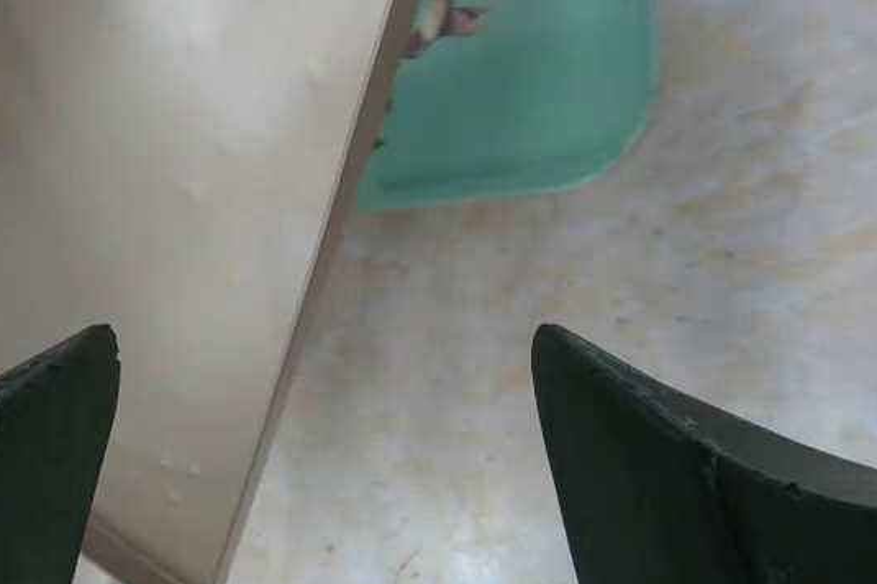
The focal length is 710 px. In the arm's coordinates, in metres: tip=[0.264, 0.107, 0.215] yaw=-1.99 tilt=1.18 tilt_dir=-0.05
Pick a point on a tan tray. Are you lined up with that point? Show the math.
Tan tray: at (128, 5)
Where the gripper would land if lowered straight down: (647, 350)
Gap right in the image ≈ -0.068 m
Gap up in the image ≈ 0.094 m
Image right, in the arm's axes = (cos(yaw), sin(yaw)) = (cos(-1.99), sin(-1.99)) = (-0.407, -0.913)
Image up, in the arm's axes = (-sin(yaw), cos(yaw)) = (0.913, -0.407)
Move = gap right × image right + gap up × image up = -0.068 × (-0.407, -0.913) + 0.094 × (0.913, -0.407) = (0.113, 0.024) m
Target = tip + move = (0.264, 0.107) + (0.113, 0.024) = (0.377, 0.131) m
Length of the move = √(0.113² + 0.024²) = 0.116 m
Lined up (within 0.02 m)? 0.116 ≥ 0.02, so no
